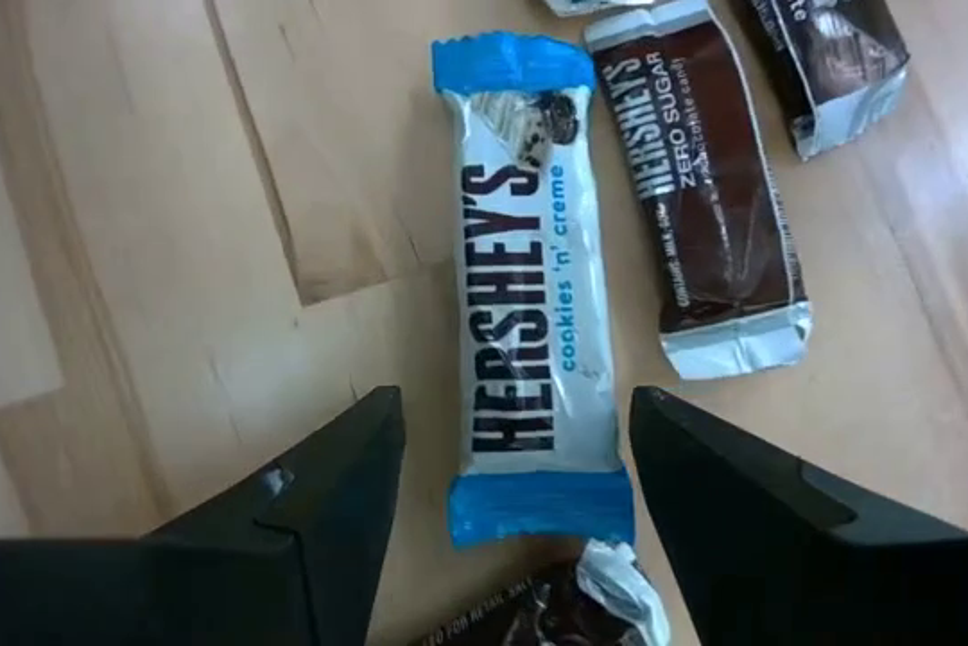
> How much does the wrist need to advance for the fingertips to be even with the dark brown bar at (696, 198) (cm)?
The remaining forward travel before the fingers are even with the dark brown bar at (696, 198) is 1.3 centimetres.
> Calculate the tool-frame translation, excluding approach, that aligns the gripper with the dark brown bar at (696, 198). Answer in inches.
To line the gripper up with the dark brown bar at (696, 198) in its own frame, it should move 1.2 inches right and 1.5 inches up.
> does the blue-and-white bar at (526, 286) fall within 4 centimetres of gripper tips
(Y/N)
Y.
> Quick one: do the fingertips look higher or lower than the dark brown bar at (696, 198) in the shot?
In the shot, the fingertips appear lower than the dark brown bar at (696, 198).
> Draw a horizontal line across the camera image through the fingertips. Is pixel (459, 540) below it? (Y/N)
Y.
